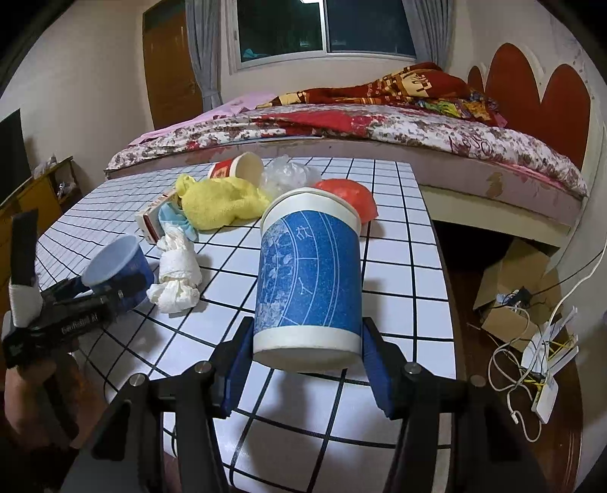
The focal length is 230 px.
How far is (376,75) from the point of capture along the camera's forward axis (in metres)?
1.355

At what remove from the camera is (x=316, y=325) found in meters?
0.088

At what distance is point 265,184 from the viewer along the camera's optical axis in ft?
0.956

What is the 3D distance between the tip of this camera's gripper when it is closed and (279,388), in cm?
4.6

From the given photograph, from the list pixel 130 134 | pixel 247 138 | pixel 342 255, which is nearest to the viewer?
pixel 342 255

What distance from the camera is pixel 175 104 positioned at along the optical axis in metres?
1.785

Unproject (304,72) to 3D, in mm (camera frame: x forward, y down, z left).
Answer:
(1469, -1581, 16)

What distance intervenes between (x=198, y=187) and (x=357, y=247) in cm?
22.7

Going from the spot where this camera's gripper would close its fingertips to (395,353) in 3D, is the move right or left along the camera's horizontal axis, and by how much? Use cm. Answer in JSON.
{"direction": "right", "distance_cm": 3.5}

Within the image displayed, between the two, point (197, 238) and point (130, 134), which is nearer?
point (197, 238)

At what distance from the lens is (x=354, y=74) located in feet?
4.569

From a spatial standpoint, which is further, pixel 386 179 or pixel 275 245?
pixel 386 179

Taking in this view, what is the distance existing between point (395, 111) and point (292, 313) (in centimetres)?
91.9

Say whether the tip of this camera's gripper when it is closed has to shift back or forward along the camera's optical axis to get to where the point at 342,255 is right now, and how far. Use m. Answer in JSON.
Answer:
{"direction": "back", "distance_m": 0.020}

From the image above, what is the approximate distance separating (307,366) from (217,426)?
0.245ft

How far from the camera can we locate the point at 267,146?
1.792 ft

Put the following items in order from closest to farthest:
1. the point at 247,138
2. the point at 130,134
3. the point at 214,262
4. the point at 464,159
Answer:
1. the point at 214,262
2. the point at 464,159
3. the point at 247,138
4. the point at 130,134

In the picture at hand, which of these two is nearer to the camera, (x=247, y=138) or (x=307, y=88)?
(x=247, y=138)

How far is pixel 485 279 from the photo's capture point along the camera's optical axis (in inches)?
26.39

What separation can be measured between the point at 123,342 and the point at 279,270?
18.0 cm

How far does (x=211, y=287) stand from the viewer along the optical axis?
0.205 meters

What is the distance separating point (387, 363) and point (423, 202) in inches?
10.99

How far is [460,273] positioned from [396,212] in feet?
2.283

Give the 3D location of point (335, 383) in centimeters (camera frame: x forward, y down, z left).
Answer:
(12.9, 7.5, -1.8)

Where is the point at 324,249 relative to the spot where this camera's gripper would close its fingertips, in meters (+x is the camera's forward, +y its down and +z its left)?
(-0.022, -0.042, -0.008)

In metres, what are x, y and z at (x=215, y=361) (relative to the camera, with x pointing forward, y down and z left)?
(0.078, 0.038, 0.034)

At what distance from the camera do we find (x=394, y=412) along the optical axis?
6.1cm
